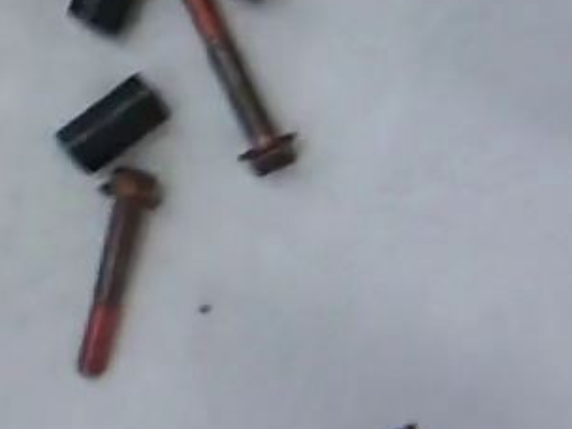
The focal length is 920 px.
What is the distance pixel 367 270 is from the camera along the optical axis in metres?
0.265

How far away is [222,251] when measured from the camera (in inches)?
10.34

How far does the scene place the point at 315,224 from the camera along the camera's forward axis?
0.861 ft

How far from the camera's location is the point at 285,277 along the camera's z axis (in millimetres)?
264
